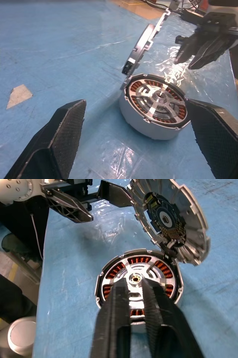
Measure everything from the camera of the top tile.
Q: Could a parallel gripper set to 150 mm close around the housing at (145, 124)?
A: yes
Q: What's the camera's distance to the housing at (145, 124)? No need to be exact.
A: 6 in
